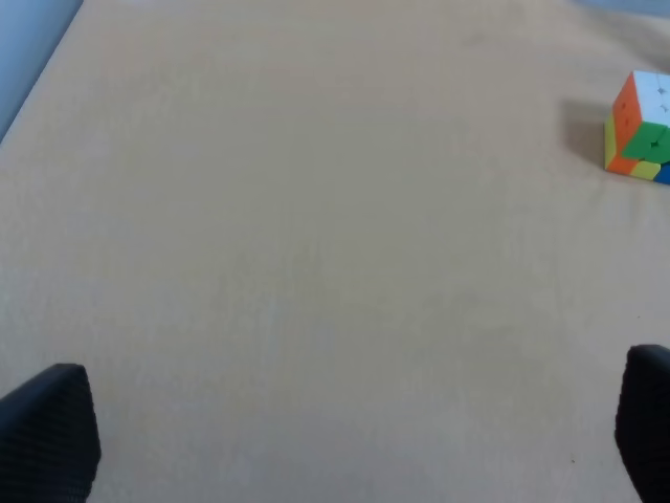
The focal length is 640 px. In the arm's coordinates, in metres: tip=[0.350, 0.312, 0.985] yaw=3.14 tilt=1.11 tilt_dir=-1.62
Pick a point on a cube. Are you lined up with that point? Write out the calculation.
Cube: at (642, 128)
Spot straight below the gripper: below the image
Offset right in the image ≈ 0.226 m
Offset up in the image ≈ 0.291 m
Image right, in the arm's axes = (cos(yaw), sin(yaw)) = (cos(3.14), sin(3.14)) = (-1.000, 0.002)
Image up, in the arm's axes = (-sin(yaw), cos(yaw)) = (-0.002, -1.000)
Move = offset right * image right + offset up * image up = 0.226 * (-1.000, 0.002) + 0.291 * (-0.002, -1.000) = (-0.227, -0.291) m
Target = tip + move = (0.350, 0.312) + (-0.227, -0.291) = (0.123, 0.021) m
Length of the move = sqrt((-0.227)^2 + (-0.291)^2) = 0.369 m
Lined up (within 0.02 m)? 0.369 >= 0.02, so no
